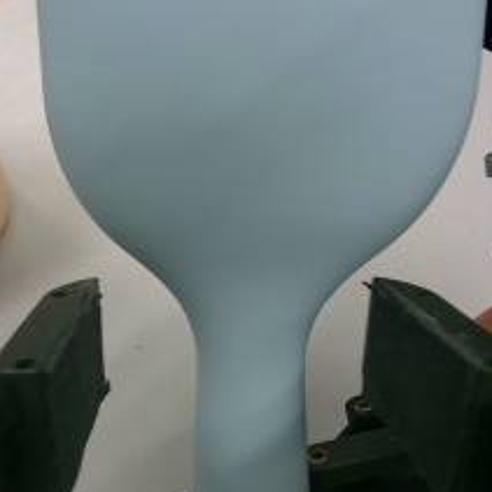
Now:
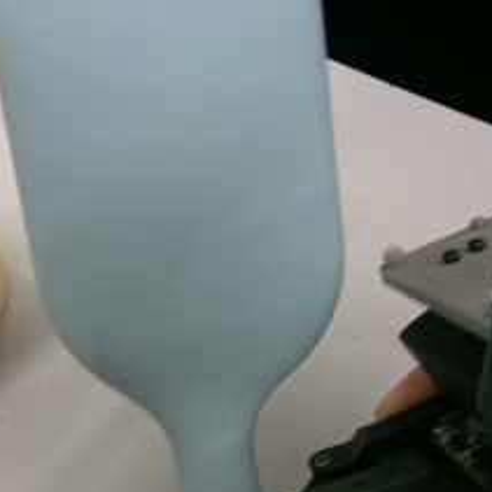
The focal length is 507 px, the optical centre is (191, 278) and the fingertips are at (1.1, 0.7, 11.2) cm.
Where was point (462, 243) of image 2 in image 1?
out of view
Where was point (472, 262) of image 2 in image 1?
out of view
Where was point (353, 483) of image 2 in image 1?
[395, 436]
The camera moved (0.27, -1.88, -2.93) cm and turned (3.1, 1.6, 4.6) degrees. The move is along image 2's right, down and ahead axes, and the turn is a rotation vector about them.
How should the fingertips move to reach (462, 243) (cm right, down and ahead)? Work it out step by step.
Same point in image 1: out of view, so can't triangulate
Depth by eye ≈ 12.2 cm
Right of the camera = (x - centre x) · depth / focal length = (462 - 191) · 12.2 / 507 = 6.5 cm
Down from the camera = (y - centre y) · depth / focal length = (243 - 278) · 12.2 / 507 = -0.8 cm
Offset = (right, down, depth) - fingertips = (6.5, -0.8, 12.2) - (1.1, 0.7, 11.2) = (5.4, -1.5, 1.0) cm
Between the fingers? no
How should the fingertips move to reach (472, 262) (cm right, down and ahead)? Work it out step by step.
Same point in image 1: out of view, so can't triangulate
Depth by eye ≈ 11.7 cm
Right of the camera = (x - centre x) · depth / focal length = (472 - 191) · 11.7 / 507 = 6.5 cm
Down from the camera = (y - centre y) · depth / focal length = (262 - 278) · 11.7 / 507 = -0.4 cm
Offset = (right, down, depth) - fingertips = (6.5, -0.4, 11.7) - (1.1, 0.7, 11.2) = (5.4, -1.1, 0.5) cm
Between the fingers? no
